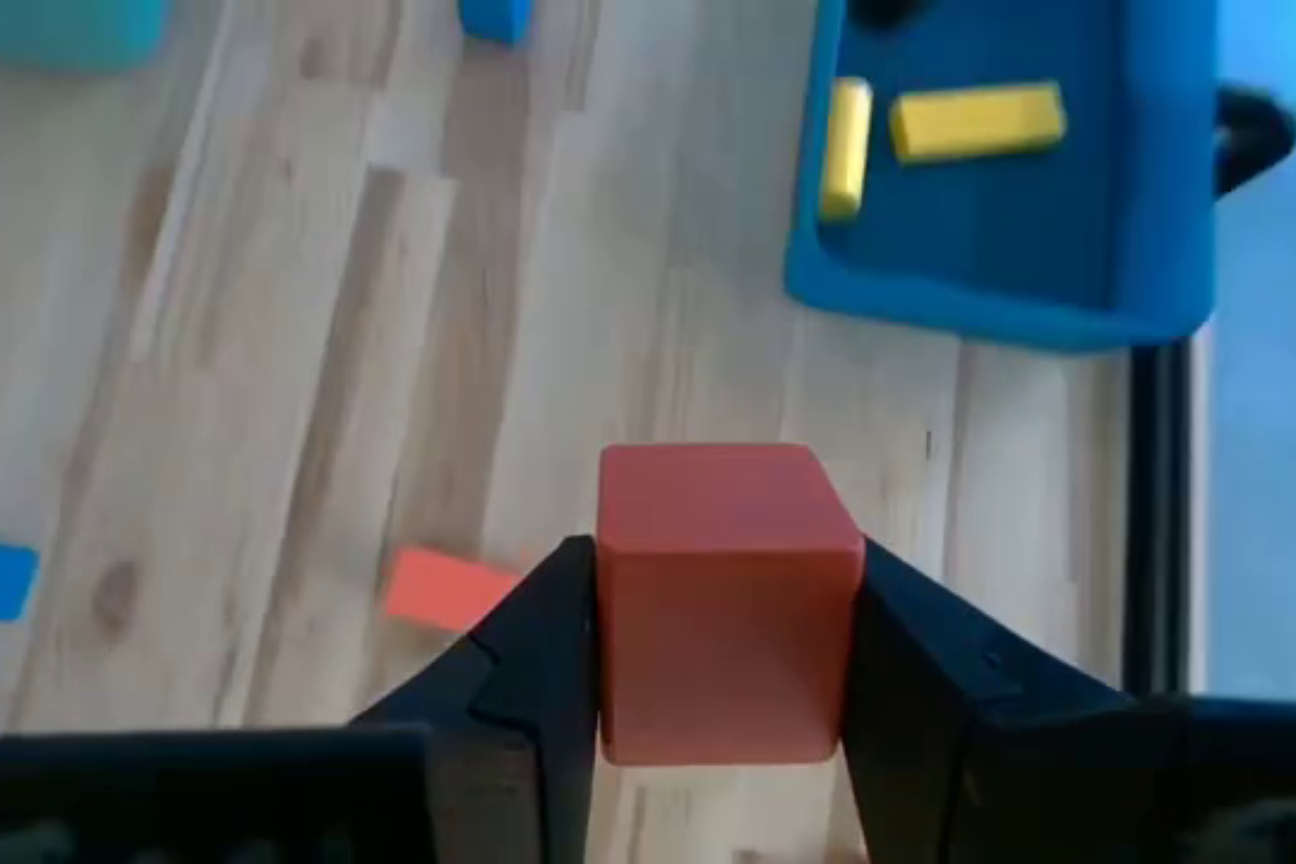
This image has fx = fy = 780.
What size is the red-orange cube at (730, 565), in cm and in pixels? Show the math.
Actual span ≈ 4.0 cm
Opposite edges: (730, 445), (730, 764)
Span in pixels = 764 - 445 = 319 px
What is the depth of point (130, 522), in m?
0.347
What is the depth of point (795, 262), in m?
0.369
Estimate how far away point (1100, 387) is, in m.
0.406
